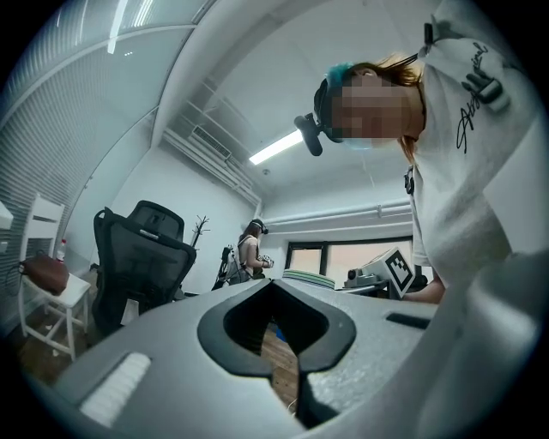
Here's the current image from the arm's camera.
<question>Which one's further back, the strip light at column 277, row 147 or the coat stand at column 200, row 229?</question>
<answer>The coat stand.</answer>
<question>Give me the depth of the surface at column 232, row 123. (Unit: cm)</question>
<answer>225 cm.</answer>
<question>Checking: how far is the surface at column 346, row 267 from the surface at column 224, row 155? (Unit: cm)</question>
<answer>It comes to 331 cm.</answer>
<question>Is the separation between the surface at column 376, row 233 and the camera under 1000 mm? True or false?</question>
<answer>False.</answer>
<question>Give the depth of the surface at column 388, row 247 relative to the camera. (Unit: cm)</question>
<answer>Looks like 187 cm.</answer>
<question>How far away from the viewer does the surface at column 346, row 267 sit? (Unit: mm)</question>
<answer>I'd say 2205 mm.</answer>
